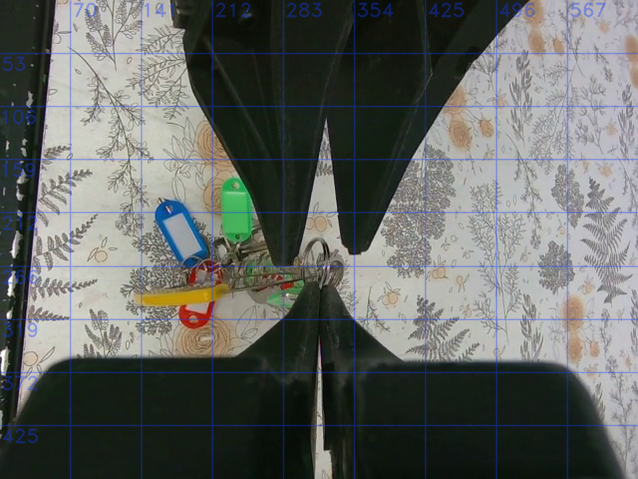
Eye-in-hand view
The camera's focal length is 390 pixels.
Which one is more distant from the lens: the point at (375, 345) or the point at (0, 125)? point at (0, 125)
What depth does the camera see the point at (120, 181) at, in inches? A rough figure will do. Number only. 10
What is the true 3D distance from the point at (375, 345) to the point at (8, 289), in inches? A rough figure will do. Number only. 10
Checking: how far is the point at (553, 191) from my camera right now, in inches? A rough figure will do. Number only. 18
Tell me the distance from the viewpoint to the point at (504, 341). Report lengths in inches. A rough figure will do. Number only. 16
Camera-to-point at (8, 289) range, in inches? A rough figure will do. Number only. 9
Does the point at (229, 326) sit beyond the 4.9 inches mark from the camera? yep
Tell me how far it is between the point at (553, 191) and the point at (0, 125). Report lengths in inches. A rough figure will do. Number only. 20
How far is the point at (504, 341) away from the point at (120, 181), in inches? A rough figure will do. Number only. 15
